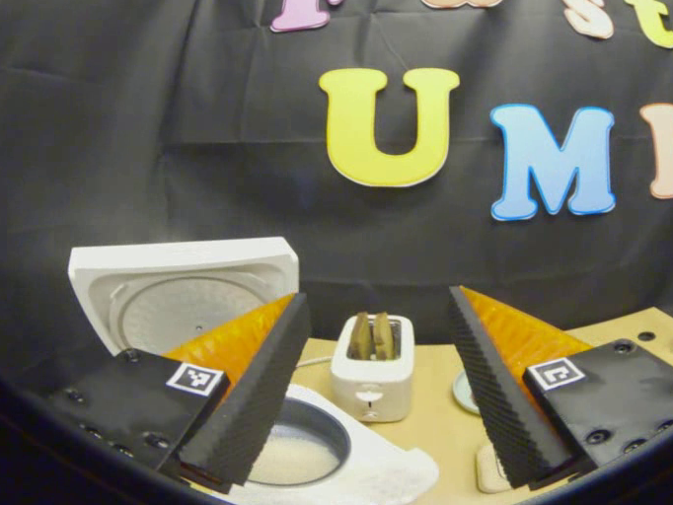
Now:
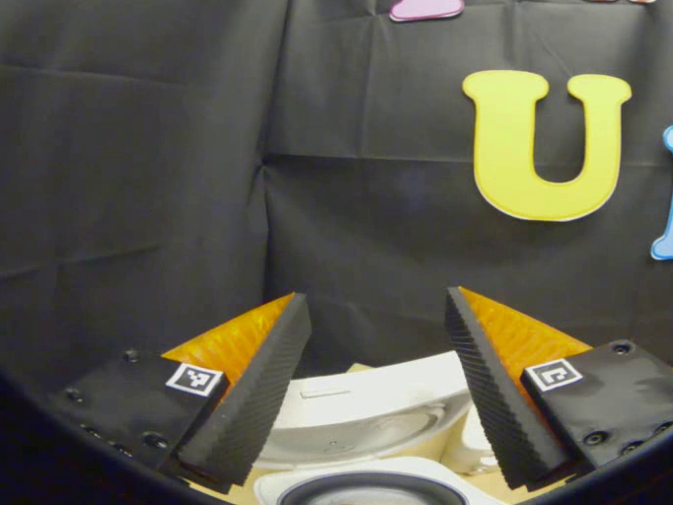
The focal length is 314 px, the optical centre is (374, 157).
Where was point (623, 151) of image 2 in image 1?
[453, 129]
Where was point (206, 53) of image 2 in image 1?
[123, 57]
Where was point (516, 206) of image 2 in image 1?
[362, 175]
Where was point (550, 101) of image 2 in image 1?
[388, 91]
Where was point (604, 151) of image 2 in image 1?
[434, 129]
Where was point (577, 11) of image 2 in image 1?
[423, 18]
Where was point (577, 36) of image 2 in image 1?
[419, 38]
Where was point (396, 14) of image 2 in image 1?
[275, 26]
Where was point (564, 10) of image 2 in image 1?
[412, 17]
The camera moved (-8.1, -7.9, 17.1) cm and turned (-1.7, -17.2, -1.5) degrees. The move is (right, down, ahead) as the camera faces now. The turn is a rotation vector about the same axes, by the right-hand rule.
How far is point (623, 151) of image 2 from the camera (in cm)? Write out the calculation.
Same point in image 1: (453, 129)
Lens distortion: too large to triangulate
Estimated depth ≈ 48.4 cm
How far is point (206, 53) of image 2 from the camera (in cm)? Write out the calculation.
Same point in image 1: (123, 57)
Lens distortion: too large to triangulate
Estimated depth ≈ 64.5 cm
